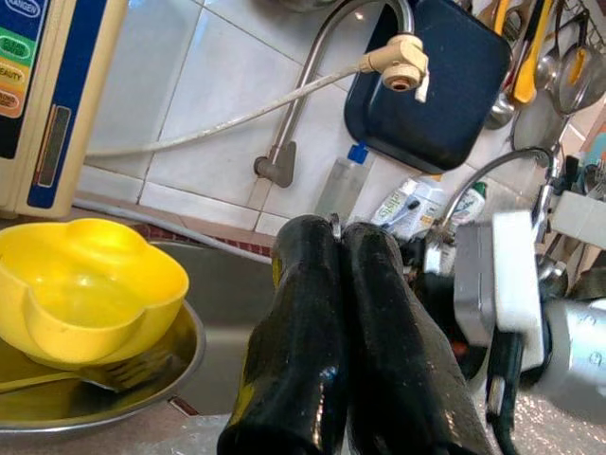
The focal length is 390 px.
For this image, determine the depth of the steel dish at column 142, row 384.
8.7 inches
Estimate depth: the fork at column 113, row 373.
8.6 inches
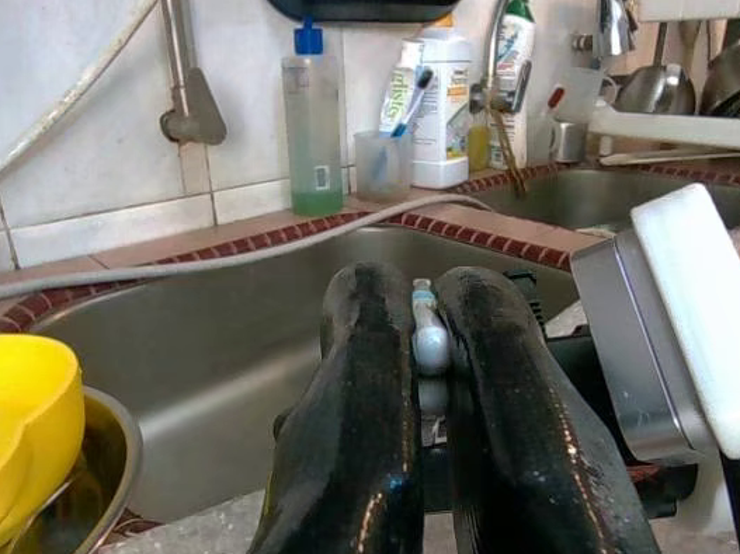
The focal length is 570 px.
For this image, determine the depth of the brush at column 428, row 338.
3.4 inches
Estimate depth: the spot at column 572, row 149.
36.5 inches
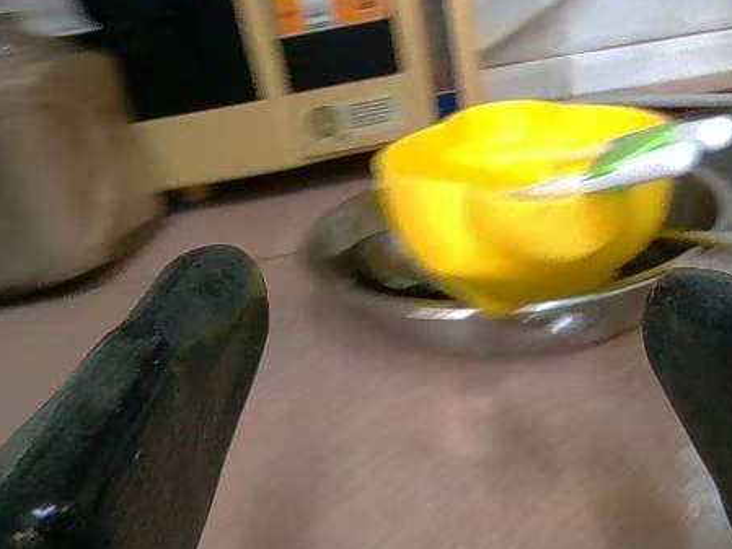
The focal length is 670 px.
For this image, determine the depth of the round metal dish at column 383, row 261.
10.8 inches
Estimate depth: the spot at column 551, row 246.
7.3 inches
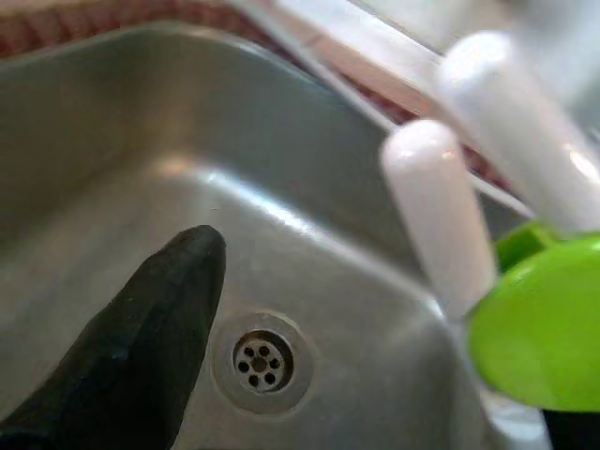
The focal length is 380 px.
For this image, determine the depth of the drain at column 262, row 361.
12.4 inches
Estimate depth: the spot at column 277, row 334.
13.0 inches
